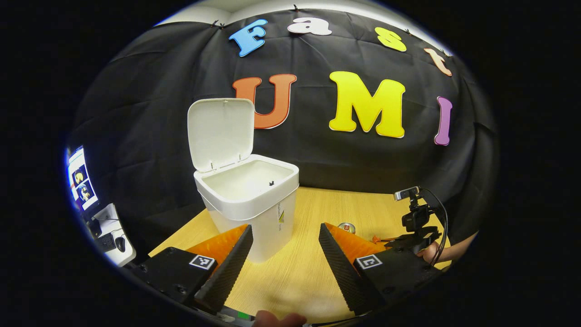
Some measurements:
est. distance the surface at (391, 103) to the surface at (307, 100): 371 millimeters
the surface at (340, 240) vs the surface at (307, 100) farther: the surface at (307, 100)
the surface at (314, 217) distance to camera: 516 millimeters
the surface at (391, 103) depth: 437 millimeters
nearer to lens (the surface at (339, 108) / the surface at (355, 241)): the surface at (355, 241)
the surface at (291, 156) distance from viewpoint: 645 millimeters
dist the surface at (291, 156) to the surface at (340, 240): 557 millimeters
